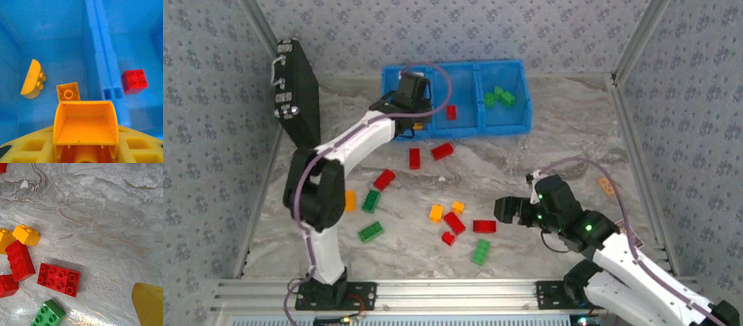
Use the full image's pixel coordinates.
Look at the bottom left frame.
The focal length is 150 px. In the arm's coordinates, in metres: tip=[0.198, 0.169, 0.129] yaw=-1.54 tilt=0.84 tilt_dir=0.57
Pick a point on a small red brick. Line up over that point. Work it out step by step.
Small red brick: pixel (5, 285)
Where the gripper would land: (107, 281)
Gap right in the picture ≈ -0.157 m
Gap up in the picture ≈ -0.007 m
Picture right, in the arm's axes = (cos(yaw), sin(yaw)) = (cos(-1.54), sin(-1.54)) = (0.031, -1.000)
Picture up, in the arm's axes = (-sin(yaw), cos(yaw)) = (1.000, 0.031)
Move = gap right × picture right + gap up × picture up = -0.157 × (0.031, -1.000) + (-0.007) × (1.000, 0.031) = (-0.012, 0.157) m
New position = tip + move = (0.198, 0.169) + (-0.012, 0.157) = (0.186, 0.326) m
Length of the move = √((-0.012)² + 0.157²) = 0.157 m
Lined up to begin with (within 0.02 m)? 0.157 ≥ 0.02, so no
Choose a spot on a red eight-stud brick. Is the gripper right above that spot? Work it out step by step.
Red eight-stud brick: pixel (58, 279)
Where the gripper would land: (107, 281)
Gap right in the picture ≈ -0.062 m
Gap up in the picture ≈ 0.003 m
Picture right, in the arm's axes = (cos(yaw), sin(yaw)) = (cos(-1.54), sin(-1.54)) = (0.031, -1.000)
Picture up, in the arm's axes = (-sin(yaw), cos(yaw)) = (1.000, 0.031)
Move = gap right × picture right + gap up × picture up = -0.062 × (0.031, -1.000) + 0.003 × (1.000, 0.031) = (0.001, 0.062) m
New position = tip + move = (0.198, 0.169) + (0.001, 0.062) = (0.199, 0.231) m
Length of the move = √(0.001² + 0.062²) = 0.062 m
Lined up (within 0.02 m)? 0.062 ≥ 0.02, so no
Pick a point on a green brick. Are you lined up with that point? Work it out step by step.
Green brick: pixel (48, 314)
Where the gripper would land: (107, 281)
Gap right in the picture ≈ -0.078 m
Gap up in the picture ≈ -0.043 m
Picture right, in the arm's axes = (cos(yaw), sin(yaw)) = (cos(-1.54), sin(-1.54)) = (0.031, -1.000)
Picture up, in the arm's axes = (-sin(yaw), cos(yaw)) = (1.000, 0.031)
Move = gap right × picture right + gap up × picture up = -0.078 × (0.031, -1.000) + (-0.043) × (1.000, 0.031) = (-0.045, 0.077) m
New position = tip + move = (0.198, 0.169) + (-0.045, 0.077) = (0.153, 0.246) m
Length of the move = √((-0.045)² + 0.077²) = 0.089 m
Lined up (within 0.02 m)? 0.089 ≥ 0.02, so no
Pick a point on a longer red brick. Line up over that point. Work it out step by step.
Longer red brick: pixel (19, 260)
Where the gripper would land: (107, 281)
Gap right in the picture ≈ -0.132 m
Gap up in the picture ≈ 0.033 m
Picture right, in the arm's axes = (cos(yaw), sin(yaw)) = (cos(-1.54), sin(-1.54)) = (0.031, -1.000)
Picture up, in the arm's axes = (-sin(yaw), cos(yaw)) = (1.000, 0.031)
Move = gap right × picture right + gap up × picture up = -0.132 × (0.031, -1.000) + 0.033 × (1.000, 0.031) = (0.029, 0.133) m
New position = tip + move = (0.198, 0.169) + (0.029, 0.133) = (0.227, 0.302) m
Length of the move = √(0.029² + 0.133²) = 0.136 m
Lined up to begin with (within 0.02 m)? 0.136 ≥ 0.02, so no
